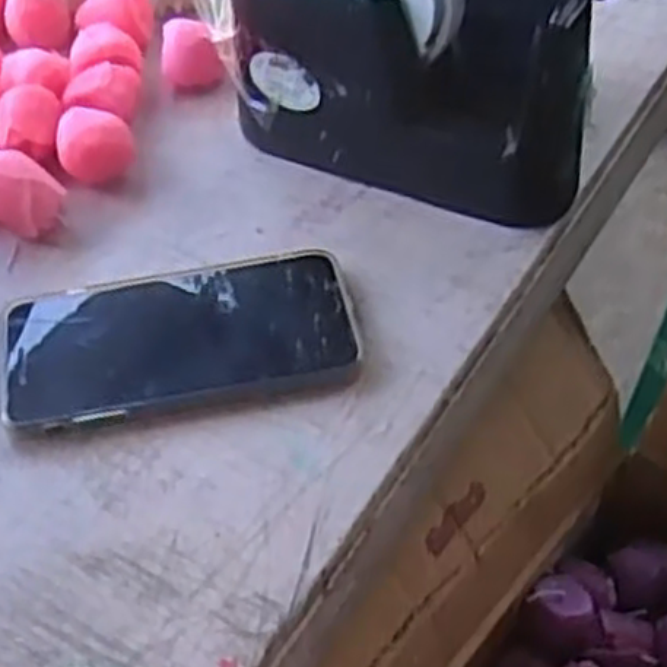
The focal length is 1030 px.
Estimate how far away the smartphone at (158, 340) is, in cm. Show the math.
Edge pixels: (0, 372), (356, 313)
Real size parallel to the image plane ≈ 16.3 cm
Apparent size = √((356 - 0)² + (372 - 313)²) = 361 px
Depth = focal length · real size / apparent size = 1030 · 16.3 / 361 = 46.5 cm
